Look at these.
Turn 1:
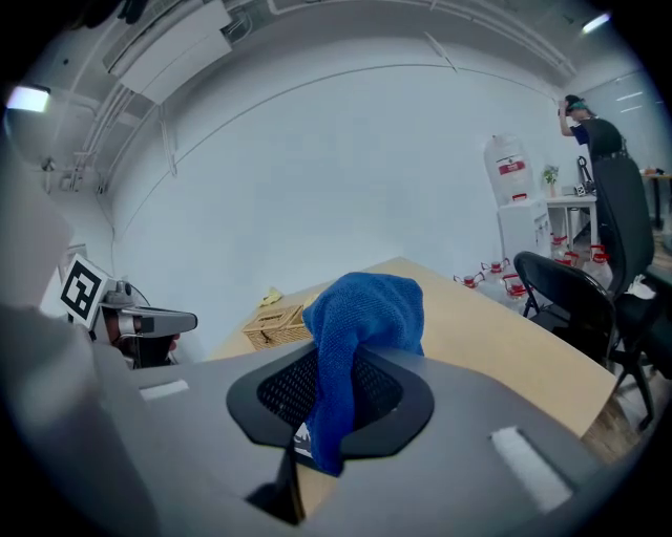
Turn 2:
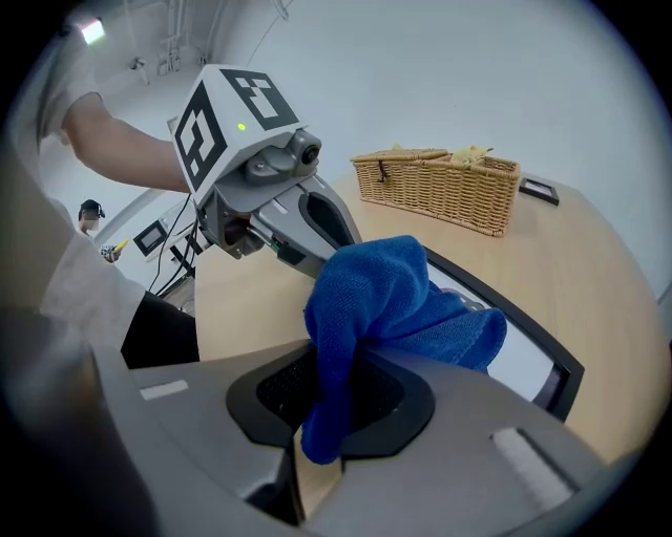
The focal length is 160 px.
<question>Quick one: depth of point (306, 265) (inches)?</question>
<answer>4.8</answer>
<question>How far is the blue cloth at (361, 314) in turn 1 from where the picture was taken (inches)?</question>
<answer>3.7</answer>
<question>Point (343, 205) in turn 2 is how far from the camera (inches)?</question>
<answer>6.1</answer>
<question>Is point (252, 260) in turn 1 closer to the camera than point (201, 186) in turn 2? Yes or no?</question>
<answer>no</answer>
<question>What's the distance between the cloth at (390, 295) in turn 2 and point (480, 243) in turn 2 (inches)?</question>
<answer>7.0</answer>
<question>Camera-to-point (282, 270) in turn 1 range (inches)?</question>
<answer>39.4</answer>
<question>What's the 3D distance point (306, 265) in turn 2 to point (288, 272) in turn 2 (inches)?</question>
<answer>4.4</answer>
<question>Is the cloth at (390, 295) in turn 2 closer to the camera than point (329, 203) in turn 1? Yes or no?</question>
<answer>yes</answer>
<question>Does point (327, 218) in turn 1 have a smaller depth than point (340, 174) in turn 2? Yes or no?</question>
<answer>yes</answer>
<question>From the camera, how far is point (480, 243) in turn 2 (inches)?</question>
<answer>6.5</answer>
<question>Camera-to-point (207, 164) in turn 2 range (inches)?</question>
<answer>2.5</answer>
